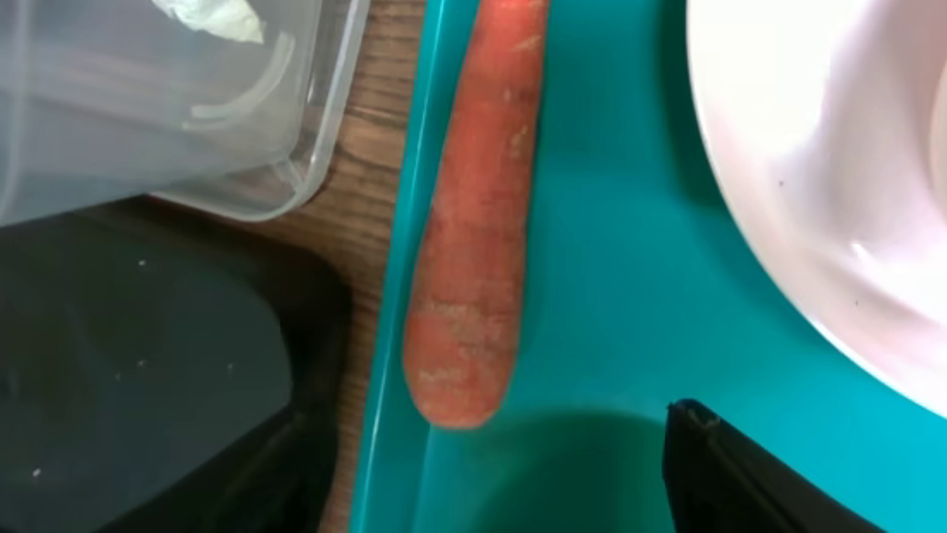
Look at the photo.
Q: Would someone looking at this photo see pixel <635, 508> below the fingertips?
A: yes
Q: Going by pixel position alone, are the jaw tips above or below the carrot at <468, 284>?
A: below
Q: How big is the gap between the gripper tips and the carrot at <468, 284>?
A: 1.6 in
